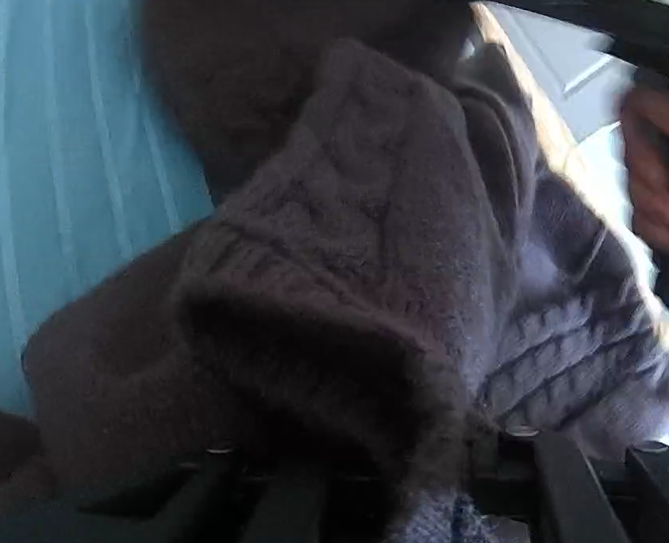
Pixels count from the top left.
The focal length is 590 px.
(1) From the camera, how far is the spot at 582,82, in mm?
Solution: The range from the camera to the spot at 582,82 is 1679 mm.
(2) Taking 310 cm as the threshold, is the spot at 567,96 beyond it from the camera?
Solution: nope
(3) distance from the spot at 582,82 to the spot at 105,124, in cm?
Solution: As the crow flies, the spot at 582,82 to the spot at 105,124 is 173.6 cm.
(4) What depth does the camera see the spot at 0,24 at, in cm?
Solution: The z-distance from the camera to the spot at 0,24 is 26.5 cm.
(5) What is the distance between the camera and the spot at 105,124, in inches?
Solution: From the lens, the spot at 105,124 is about 11.0 in away.
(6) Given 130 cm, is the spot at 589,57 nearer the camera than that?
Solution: nope
